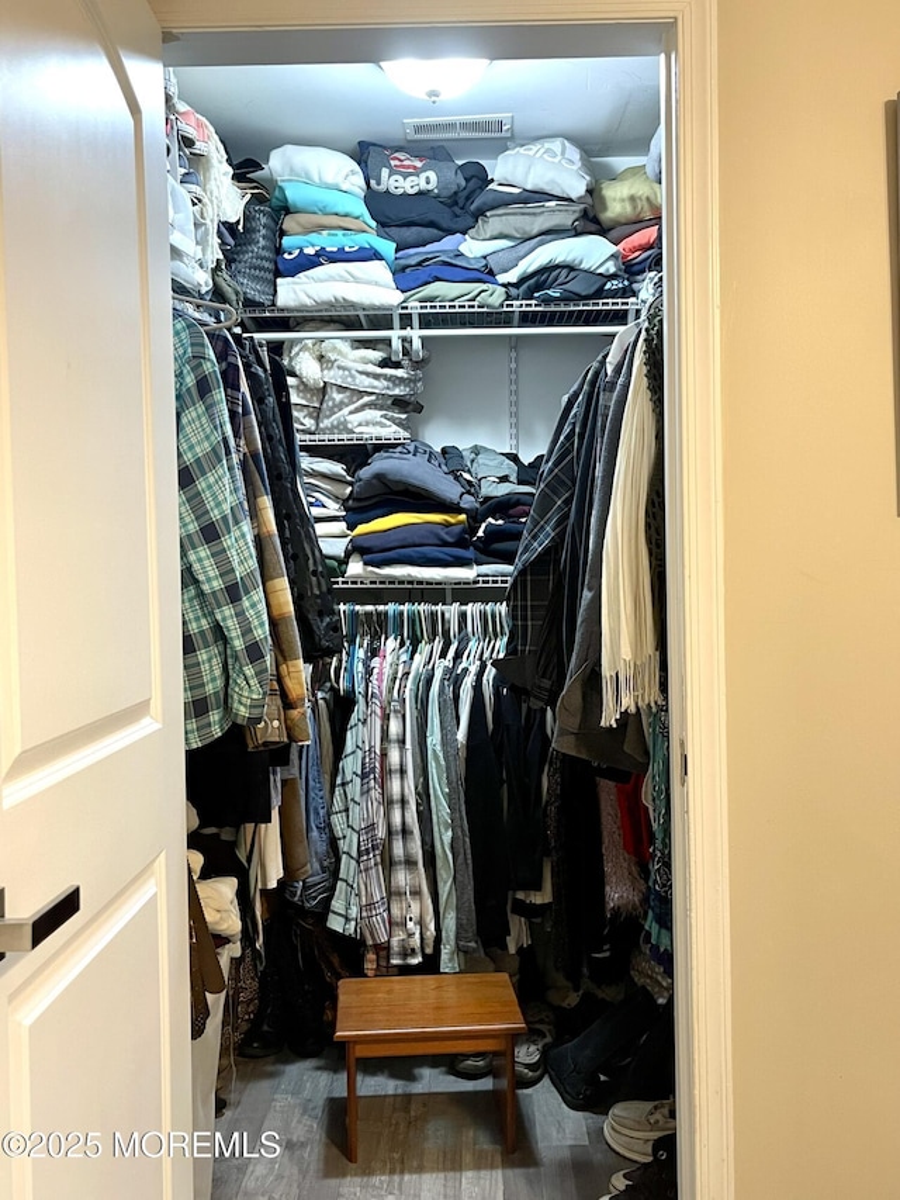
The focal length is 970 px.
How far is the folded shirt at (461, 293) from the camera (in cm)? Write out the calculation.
Edges: (404, 293), (506, 298)
Real span ≈ 29.2 cm
Apparent span = √((506 − 404)² + (298 − 293)²) = 102 px
Depth = focal length × real span / apparent span = 970 × 29.2 / 102 = 277.7 cm
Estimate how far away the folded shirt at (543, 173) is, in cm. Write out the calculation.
Edges: (496, 160), (593, 182)
Real span ≈ 28.6 cm
Apparent span = √((593 − 496)² + (182 − 160)²) = 99 px
Depth = focal length × real span / apparent span = 970 × 28.6 / 99 = 280.2 cm
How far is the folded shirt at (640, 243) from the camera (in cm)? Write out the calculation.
Edges: (617, 250), (659, 227)
Real span ≈ 13.5 cm
Apparent span = √((659 − 617)² + (250 − 227)²) = 48 px
Depth = focal length × real span / apparent span = 970 × 13.5 / 48 = 272.8 cm
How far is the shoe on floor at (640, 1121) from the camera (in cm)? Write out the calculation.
Edges: (606, 1120), (675, 1118)
Real span ≈ 15.0 cm
Apparent span = √((675 − 606)² + (1120 − 1118)²) = 69 px
Depth = focal length × real span / apparent span = 970 × 15.0 / 69 = 210.9 cm
